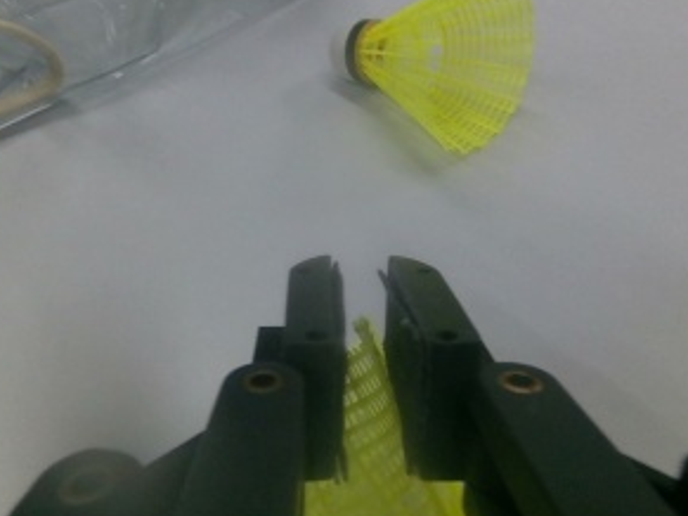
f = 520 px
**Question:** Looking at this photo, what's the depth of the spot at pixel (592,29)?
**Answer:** 251 millimetres

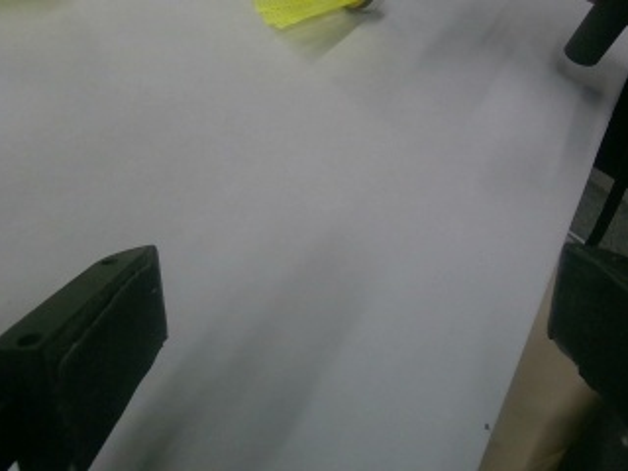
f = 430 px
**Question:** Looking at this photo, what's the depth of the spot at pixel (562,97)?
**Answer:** 282 millimetres

